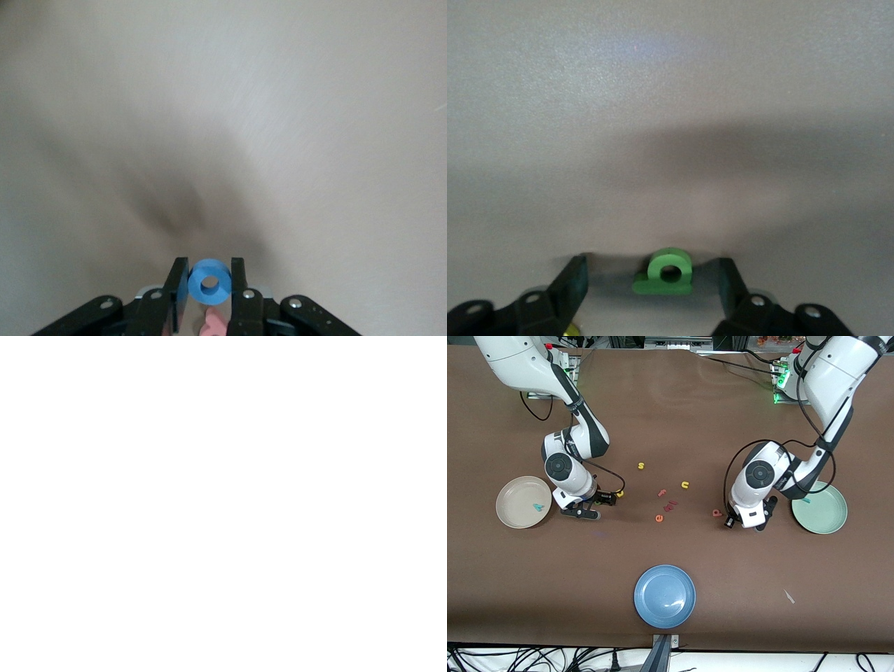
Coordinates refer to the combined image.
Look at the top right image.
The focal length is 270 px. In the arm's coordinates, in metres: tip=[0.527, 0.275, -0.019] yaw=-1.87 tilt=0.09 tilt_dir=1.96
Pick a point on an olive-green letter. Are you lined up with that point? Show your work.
Olive-green letter: at (669, 274)
Spot straight below the gripper: (654, 267)
Gap right in the picture ≈ 0.010 m
Gap up in the picture ≈ 0.004 m
Picture right, in the arm's axes = (cos(yaw), sin(yaw)) = (cos(-1.87), sin(-1.87)) = (-0.295, -0.956)
Picture up, in the arm's axes = (-sin(yaw), cos(yaw)) = (0.956, -0.295)
Move = gap right · picture right + gap up · picture up = 0.010 · (-0.295, -0.956) + 0.004 · (0.956, -0.295) = (0.001, -0.011) m
Target = tip + move = (0.527, 0.275) + (0.001, -0.011) = (0.528, 0.264) m
Distance to move = √(0.001² + (-0.011)²) = 0.011 m
Lined up (within 0.02 m)? 0.011 < 0.02, so yes
